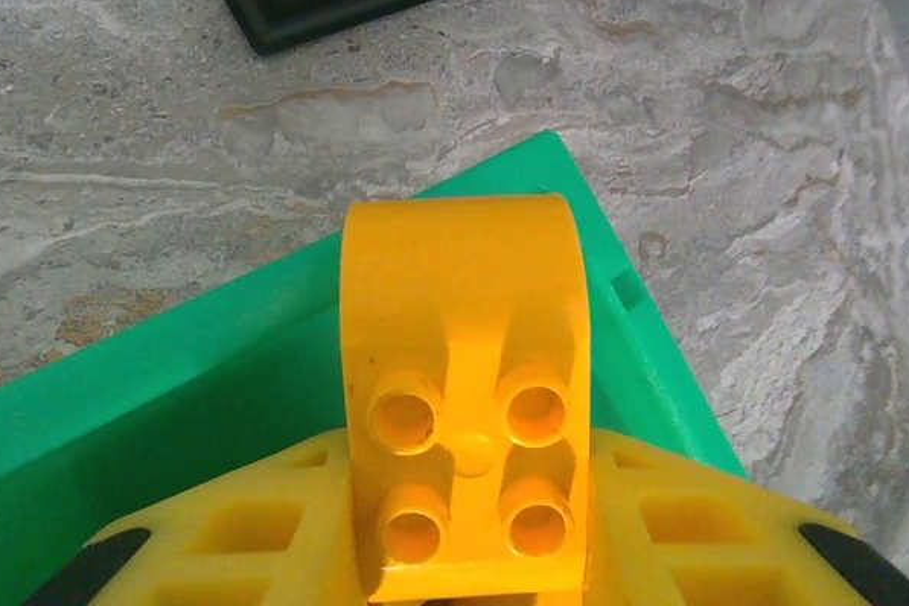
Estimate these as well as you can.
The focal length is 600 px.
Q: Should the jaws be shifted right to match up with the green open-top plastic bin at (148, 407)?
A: No
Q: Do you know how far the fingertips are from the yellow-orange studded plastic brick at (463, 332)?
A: Around 2.9 centimeters
